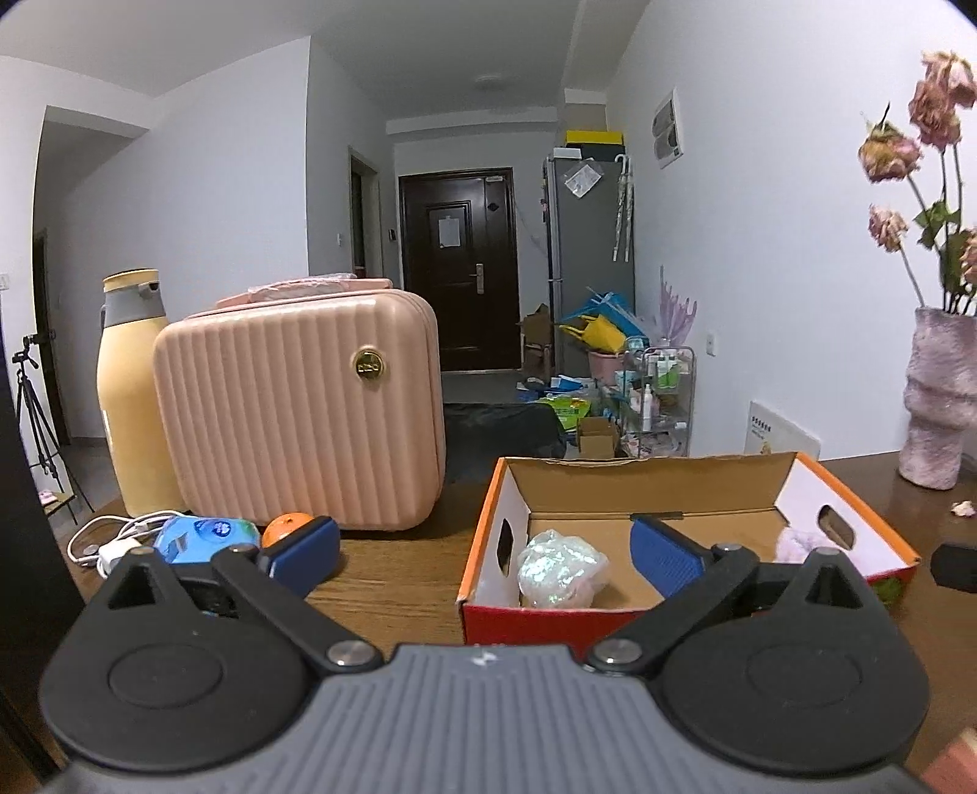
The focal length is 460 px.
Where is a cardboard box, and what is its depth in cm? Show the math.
Location: (595, 431)
Opposite edges: (577, 438), (617, 438)
Size in the image = 617 - 577 = 40 px
Actual size ~ 19.1 cm
Distance from the camera = focal length * actual size / size in the image = 460 * 19.1 / 40 = 219.7 cm
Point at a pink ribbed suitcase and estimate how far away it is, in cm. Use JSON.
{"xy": [300, 404], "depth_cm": 39.7}
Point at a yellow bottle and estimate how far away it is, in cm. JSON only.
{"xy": [134, 315], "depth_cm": 42.1}
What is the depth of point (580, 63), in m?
2.532
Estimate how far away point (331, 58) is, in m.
2.362
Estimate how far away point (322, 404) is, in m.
0.397
